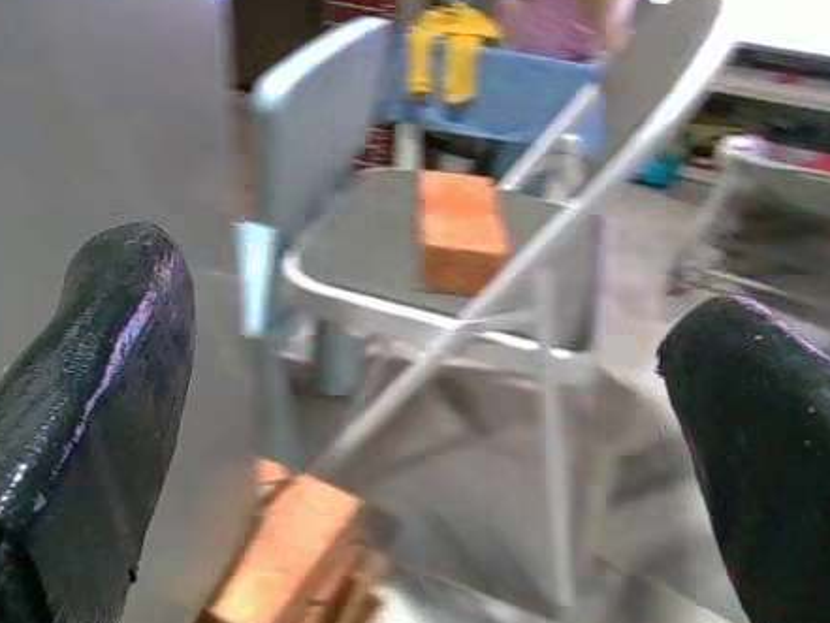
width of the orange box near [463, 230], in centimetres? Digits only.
10.0

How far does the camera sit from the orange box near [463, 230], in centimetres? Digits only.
85.7

